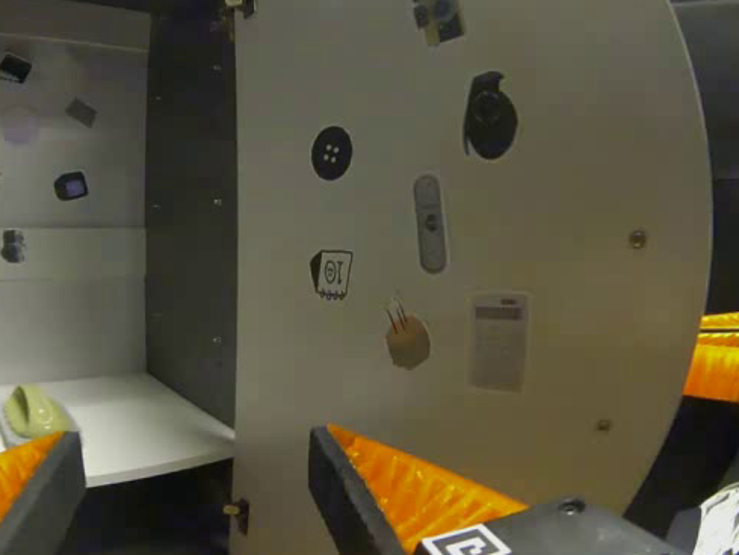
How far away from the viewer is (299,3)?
341mm

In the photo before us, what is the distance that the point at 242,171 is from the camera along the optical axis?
1.350ft

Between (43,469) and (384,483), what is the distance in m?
0.094

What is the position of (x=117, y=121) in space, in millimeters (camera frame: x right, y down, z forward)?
(-342, -245, 568)

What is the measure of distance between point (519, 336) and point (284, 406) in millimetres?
217

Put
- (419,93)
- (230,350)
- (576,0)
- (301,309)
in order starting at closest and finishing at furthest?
(576,0), (419,93), (301,309), (230,350)

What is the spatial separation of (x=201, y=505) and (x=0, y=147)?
1.938 ft

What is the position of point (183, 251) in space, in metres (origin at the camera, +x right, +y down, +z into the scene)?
(-0.216, -0.032, 0.533)

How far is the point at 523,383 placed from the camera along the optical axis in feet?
0.853

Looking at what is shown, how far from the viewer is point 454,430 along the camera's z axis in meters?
0.289

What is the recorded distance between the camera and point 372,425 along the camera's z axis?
1.085ft

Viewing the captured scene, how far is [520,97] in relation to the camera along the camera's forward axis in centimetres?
24.4

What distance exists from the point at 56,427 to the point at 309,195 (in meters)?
0.335

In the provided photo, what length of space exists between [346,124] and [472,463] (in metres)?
0.269

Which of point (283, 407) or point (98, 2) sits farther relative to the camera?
point (98, 2)

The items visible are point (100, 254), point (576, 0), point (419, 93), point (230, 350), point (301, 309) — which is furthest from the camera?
point (100, 254)

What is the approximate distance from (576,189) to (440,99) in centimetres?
10.5

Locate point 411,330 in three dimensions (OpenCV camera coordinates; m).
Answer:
(0.028, 0.038, 0.307)

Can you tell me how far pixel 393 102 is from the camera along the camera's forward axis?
11.75 inches

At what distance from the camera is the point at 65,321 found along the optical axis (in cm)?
55.1

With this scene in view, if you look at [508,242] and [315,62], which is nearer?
[508,242]

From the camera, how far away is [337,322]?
0.350 m

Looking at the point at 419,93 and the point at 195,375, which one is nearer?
the point at 419,93
